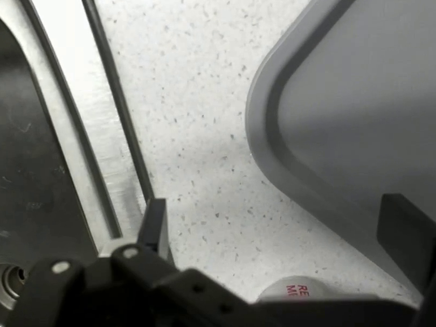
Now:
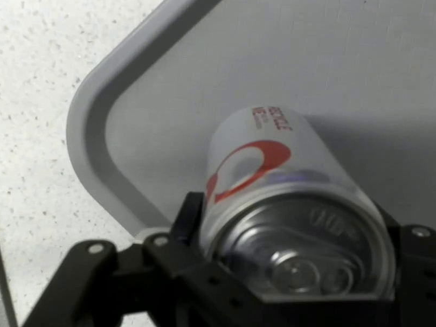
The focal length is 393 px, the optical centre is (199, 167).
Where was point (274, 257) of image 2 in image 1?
out of view
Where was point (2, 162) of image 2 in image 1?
[170, 169]
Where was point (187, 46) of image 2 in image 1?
[362, 7]
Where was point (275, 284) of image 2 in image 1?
out of view
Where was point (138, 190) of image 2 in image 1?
[317, 174]
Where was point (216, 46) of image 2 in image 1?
[394, 1]
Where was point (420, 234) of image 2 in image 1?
on the gripper
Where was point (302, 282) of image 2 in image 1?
out of view
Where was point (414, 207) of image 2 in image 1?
out of view
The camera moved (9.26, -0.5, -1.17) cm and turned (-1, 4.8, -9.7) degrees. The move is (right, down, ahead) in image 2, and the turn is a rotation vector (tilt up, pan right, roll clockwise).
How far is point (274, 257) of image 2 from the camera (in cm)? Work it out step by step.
Same point in image 1: out of view, so can't triangulate
Depth ≈ 12.3 cm
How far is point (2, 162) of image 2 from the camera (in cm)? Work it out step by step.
Same point in image 1: (170, 169)
Lens distortion: small
Without the rotation = (170, 169) rotated by (1, -4.8, 9.7) degrees = (137, 154)
Parallax in x = 137 - 2 = 135 px
Pixels from centre = 137 - 199 = -62 px
Depth = (focal length × move right - pixels from centre × move ahead) / parallax = (393 × 9.26 - (-62) × (-1.17)) / 135 = (3639.18 - 72.54) / 135 = 3566.64 / 135 = 26.4 cm
